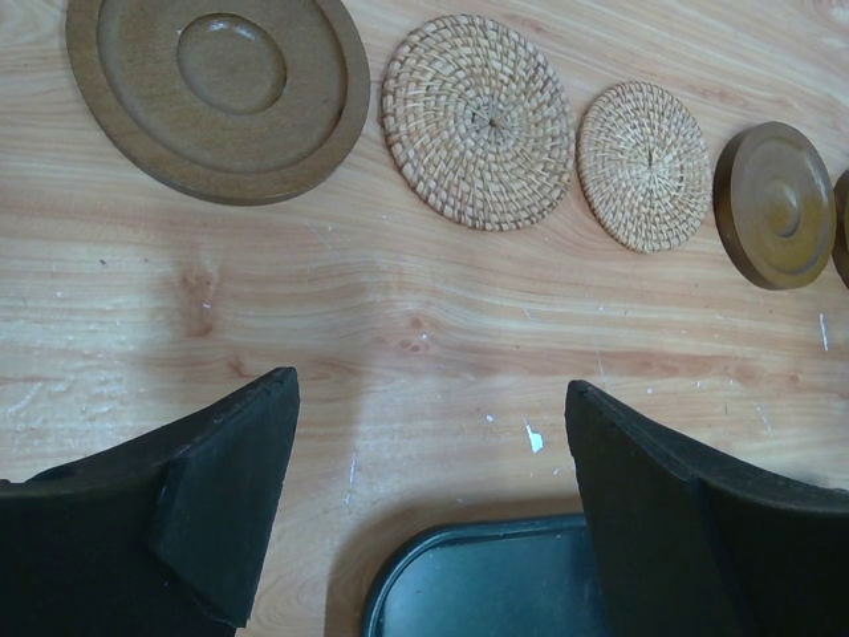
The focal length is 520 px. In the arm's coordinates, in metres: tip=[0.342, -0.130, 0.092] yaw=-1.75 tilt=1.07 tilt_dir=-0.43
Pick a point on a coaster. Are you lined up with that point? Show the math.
Coaster: at (479, 120)
Where the gripper would land if it went straight down: (356, 389)
Offset right in the picture ≈ 0.053 m
Offset up in the picture ≈ 0.129 m
Picture right, in the arm's axes = (cos(yaw), sin(yaw)) = (cos(-1.75), sin(-1.75)) = (-0.178, -0.984)
Picture up, in the arm's axes = (-sin(yaw), cos(yaw)) = (0.984, -0.178)
Move = offset right × picture right + offset up × picture up = 0.053 × (-0.178, -0.984) + 0.129 × (0.984, -0.178) = (0.118, -0.075) m
New position = tip + move = (0.342, -0.130) + (0.118, -0.075) = (0.460, -0.205) m
Distance to move = √(0.118² + (-0.075)²) = 0.140 m
Lined up (within 0.02 m)? 0.140 ≥ 0.02, so no
